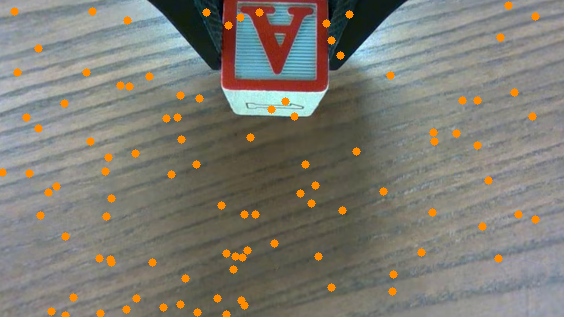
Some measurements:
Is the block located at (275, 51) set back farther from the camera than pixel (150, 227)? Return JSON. {"answer": false}
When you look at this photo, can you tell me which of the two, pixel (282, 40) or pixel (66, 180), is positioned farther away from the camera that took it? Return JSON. {"answer": "pixel (66, 180)"}
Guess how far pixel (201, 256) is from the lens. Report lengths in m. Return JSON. {"answer_m": 0.107}
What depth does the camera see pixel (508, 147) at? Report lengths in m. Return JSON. {"answer_m": 0.115}
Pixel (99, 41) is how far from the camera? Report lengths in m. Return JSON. {"answer_m": 0.112}
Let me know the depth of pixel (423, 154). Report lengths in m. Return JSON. {"answer_m": 0.113}
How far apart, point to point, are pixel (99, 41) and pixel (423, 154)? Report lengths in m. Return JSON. {"answer_m": 0.133}
